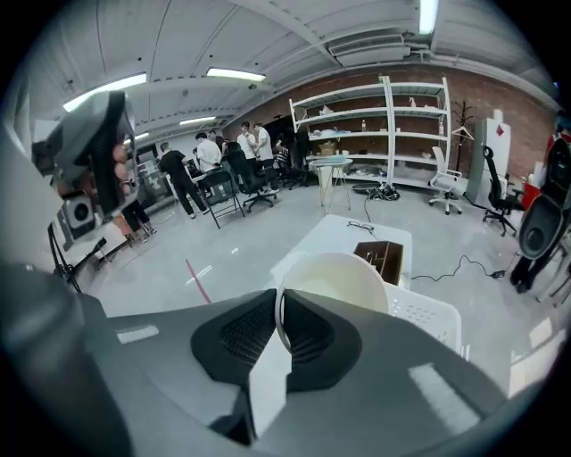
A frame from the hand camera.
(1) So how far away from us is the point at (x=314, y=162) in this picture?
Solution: 155.4 centimeters
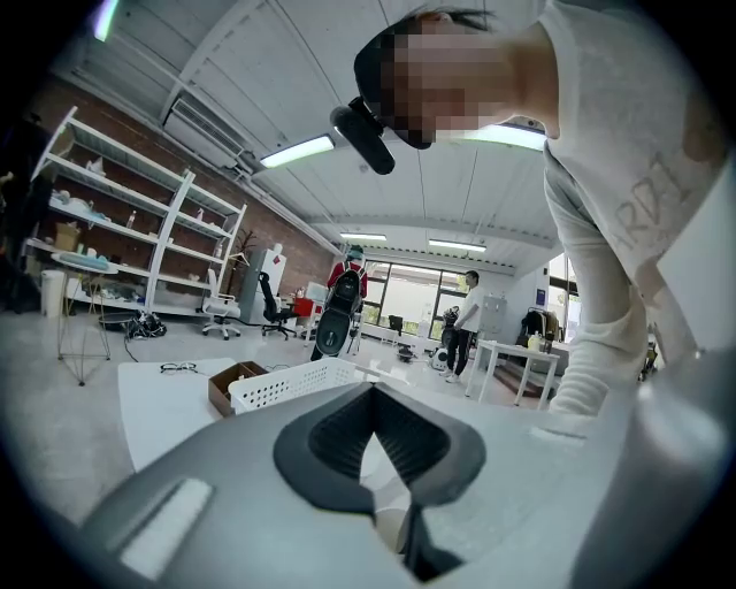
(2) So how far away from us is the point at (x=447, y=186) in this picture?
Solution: 225.2 centimeters
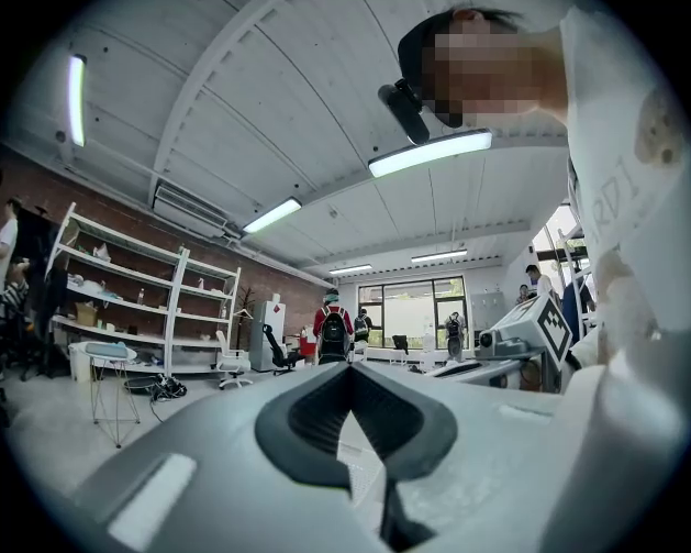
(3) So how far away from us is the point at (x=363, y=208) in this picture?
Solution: 255.9 centimeters
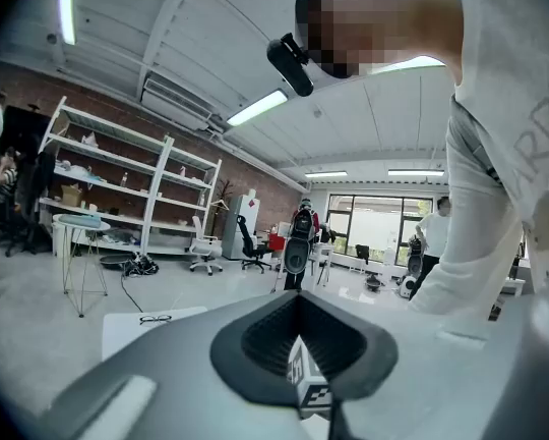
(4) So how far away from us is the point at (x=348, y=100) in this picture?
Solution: 168.1 centimeters
